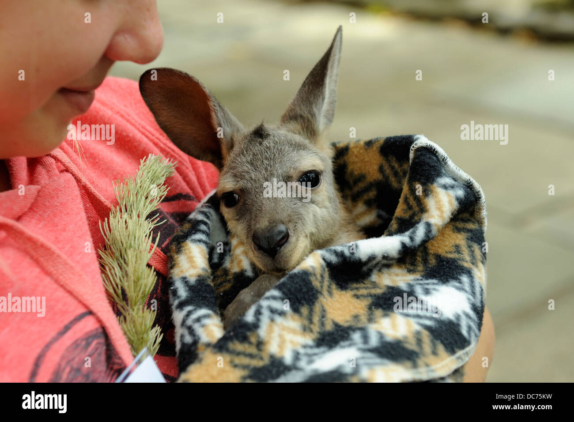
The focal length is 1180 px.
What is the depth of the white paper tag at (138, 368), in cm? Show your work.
Edge pixels: (114, 381), (166, 381)
Real size ≈ 2.8 cm
Size in the image = 166 − 114 = 52 px
Distance = focal length × real size / size in the image = 1180 × 2.8 / 52 = 63.5 cm
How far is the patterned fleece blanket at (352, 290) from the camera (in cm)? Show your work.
Edge pixels: (169, 258), (485, 258)
Real size ≈ 18.2 cm
Size in the image = 485 − 169 = 316 px
Distance = focal length × real size / size in the image = 1180 × 18.2 / 316 = 68.0 cm
